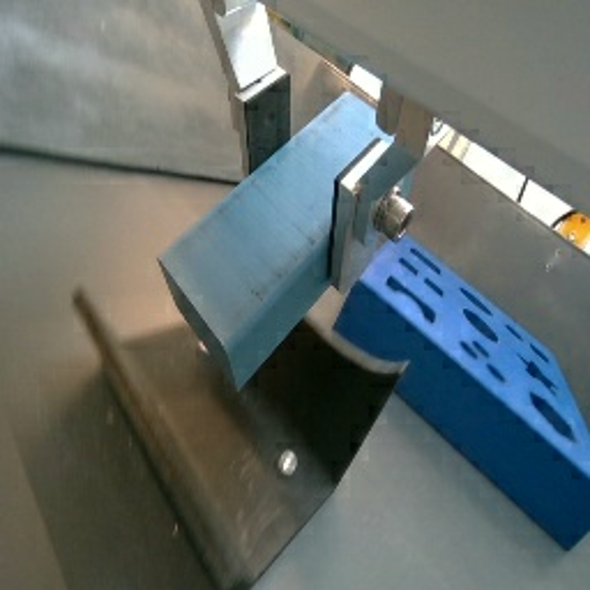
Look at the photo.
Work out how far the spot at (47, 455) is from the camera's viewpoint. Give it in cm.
Approx. 15.2 cm
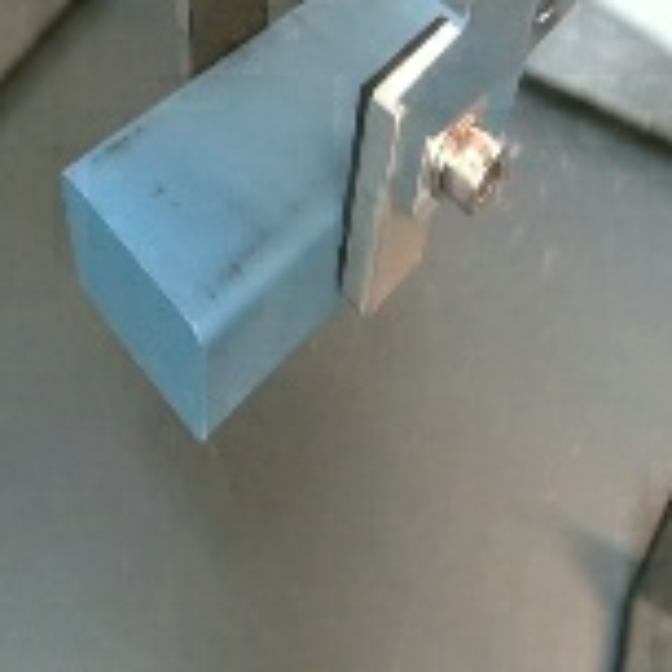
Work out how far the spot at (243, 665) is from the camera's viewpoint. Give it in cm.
Approx. 17.7 cm
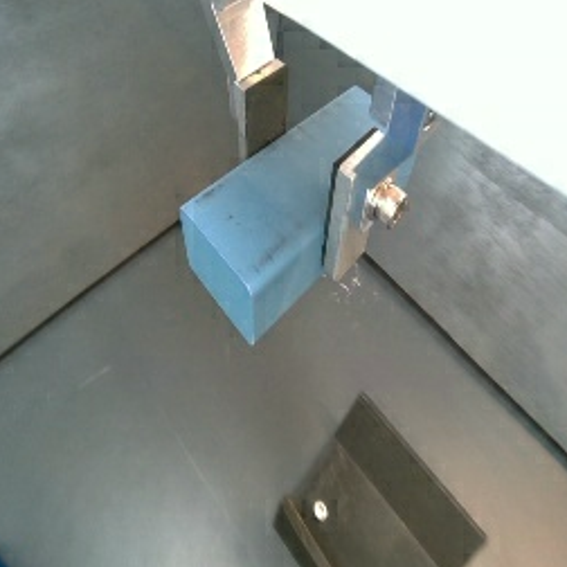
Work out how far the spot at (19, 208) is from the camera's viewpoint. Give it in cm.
Approx. 31.6 cm
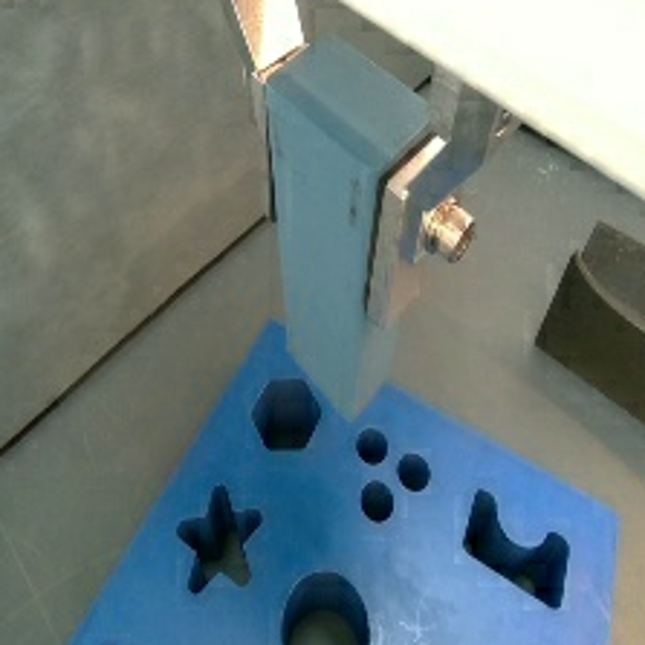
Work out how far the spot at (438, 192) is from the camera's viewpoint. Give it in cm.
Approx. 11.8 cm
